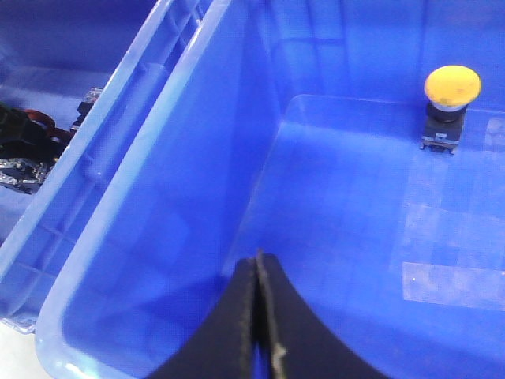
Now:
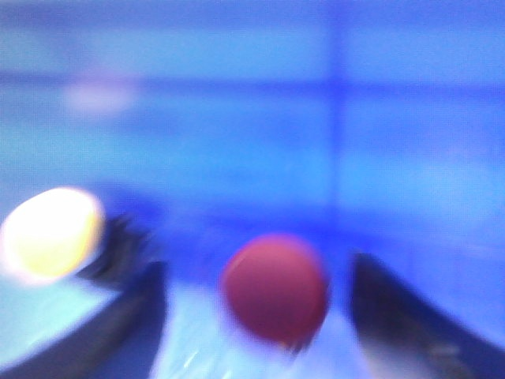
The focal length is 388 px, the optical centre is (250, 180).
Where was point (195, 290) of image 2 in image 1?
[485, 153]
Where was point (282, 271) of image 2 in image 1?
out of view
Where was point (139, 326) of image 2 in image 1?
on the gripper
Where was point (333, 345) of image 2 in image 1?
out of view
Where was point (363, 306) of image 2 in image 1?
on the gripper
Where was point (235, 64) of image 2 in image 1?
out of view
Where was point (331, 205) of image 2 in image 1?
out of view
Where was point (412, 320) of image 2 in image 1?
on the gripper
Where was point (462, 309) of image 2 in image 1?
out of view
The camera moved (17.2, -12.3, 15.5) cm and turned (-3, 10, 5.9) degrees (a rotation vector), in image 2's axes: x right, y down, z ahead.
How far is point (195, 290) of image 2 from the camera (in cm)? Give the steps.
Match in image 1: (485, 153)
Lens distortion: small
Without the rotation = (485, 153) rotated by (3, -10, -5.9) degrees = (397, 117)
Parallax in x = 397 - 195 = 202 px
Pixels from centre = 397 - 250 = 147 px
Depth = (focal length * move right - pixels from centre * move ahead) / parallax = (388 * 17.2 - 147 * 15.5) / 202 = (6673.6 - 2278.5) / 202 = 4395.1 / 202 = 21.8 cm
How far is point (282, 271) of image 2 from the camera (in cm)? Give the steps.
Match in image 1: out of view, so can't triangulate
Estimated depth: about 14.1 cm
